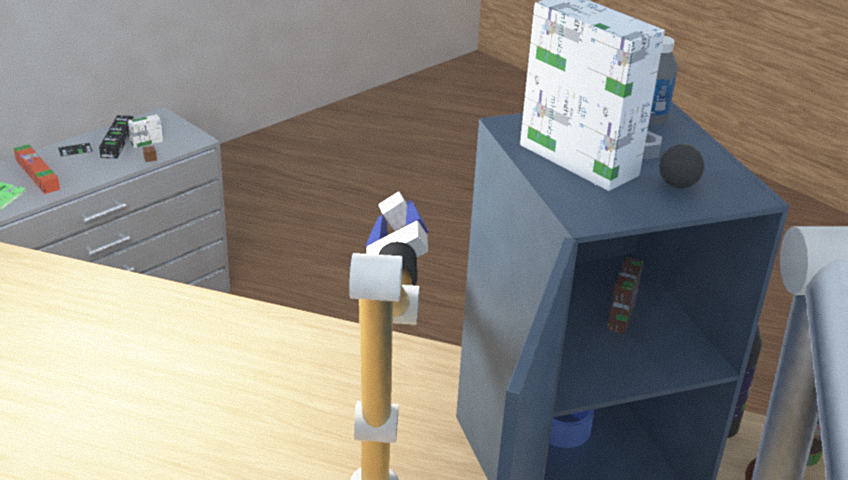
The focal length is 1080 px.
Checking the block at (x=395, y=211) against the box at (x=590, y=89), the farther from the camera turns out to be the block.
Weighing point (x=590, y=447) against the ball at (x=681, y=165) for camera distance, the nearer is the ball at (x=681, y=165).
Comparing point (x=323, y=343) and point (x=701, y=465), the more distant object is point (x=323, y=343).
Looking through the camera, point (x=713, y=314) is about 1.6 m away.
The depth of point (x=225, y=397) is 1.8 m.
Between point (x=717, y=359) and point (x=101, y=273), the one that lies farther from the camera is point (x=101, y=273).
